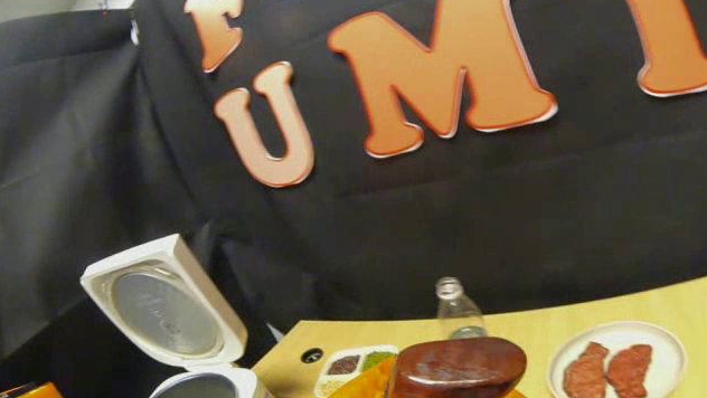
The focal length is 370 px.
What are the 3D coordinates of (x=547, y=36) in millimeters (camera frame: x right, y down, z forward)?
(301, -305, 467)

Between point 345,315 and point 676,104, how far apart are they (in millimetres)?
1005

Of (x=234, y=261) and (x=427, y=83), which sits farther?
(x=234, y=261)

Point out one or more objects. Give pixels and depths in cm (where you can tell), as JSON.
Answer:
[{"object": "water bottle", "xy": [459, 306]}, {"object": "small tray", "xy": [356, 362], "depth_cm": 64.6}, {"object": "dark wooden spoon", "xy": [455, 378], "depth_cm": 7.0}]

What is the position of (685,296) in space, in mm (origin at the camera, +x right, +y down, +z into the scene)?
(544, 193, 390)

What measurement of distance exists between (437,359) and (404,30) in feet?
2.115

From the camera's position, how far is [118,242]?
101.1 cm

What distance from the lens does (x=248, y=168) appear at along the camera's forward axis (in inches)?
36.53

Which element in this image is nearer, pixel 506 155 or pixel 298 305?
pixel 506 155

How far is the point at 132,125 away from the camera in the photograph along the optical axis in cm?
110.2

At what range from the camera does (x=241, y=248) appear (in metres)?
1.155

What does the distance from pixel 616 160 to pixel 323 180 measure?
1.990ft

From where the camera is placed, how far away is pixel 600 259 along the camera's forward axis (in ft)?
1.800

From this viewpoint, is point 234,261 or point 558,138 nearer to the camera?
point 558,138

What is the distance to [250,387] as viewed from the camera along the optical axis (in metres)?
0.443

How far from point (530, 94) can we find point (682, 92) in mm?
273

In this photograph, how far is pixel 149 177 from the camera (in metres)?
1.167

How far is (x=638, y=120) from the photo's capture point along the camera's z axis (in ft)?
1.423
